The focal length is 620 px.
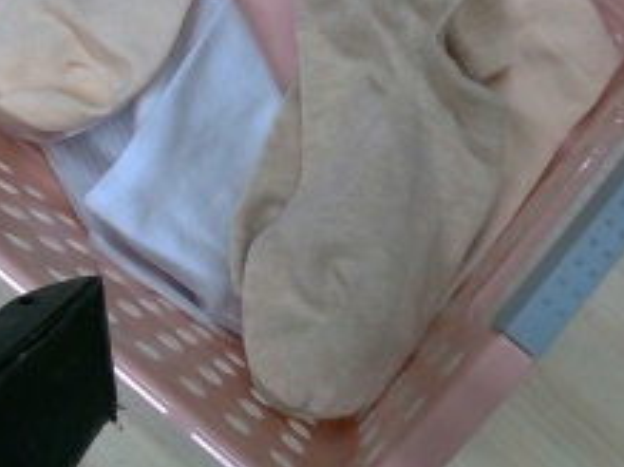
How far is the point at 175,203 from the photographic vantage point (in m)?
0.205

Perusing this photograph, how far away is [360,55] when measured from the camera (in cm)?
22.0

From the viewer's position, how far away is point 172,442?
230 mm

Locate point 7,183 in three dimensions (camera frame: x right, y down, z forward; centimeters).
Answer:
(-9.9, -1.6, 20.7)

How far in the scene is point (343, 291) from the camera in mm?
187

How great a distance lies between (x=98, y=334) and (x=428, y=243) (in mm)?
129

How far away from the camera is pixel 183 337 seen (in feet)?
0.620

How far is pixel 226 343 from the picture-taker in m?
0.216

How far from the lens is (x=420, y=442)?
142mm

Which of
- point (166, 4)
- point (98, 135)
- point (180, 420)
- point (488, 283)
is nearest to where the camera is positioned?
point (180, 420)

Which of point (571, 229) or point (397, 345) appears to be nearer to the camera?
point (571, 229)

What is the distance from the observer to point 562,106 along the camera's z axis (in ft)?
0.727

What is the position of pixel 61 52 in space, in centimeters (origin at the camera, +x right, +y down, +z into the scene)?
(-8.5, -6.2, 21.9)

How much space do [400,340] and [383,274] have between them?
2.1 centimetres

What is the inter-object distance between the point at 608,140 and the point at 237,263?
0.118 m

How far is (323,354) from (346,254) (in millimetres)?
31

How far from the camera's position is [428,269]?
0.197m

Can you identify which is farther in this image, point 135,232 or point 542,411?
point 542,411

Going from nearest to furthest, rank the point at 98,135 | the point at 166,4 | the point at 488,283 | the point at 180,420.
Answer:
the point at 180,420 → the point at 488,283 → the point at 166,4 → the point at 98,135

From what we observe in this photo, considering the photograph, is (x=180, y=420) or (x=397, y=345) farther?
(x=397, y=345)

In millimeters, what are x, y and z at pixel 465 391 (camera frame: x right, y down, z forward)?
(36, 37, 142)

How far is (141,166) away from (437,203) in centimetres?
9.4

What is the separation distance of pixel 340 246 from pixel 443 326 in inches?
1.62
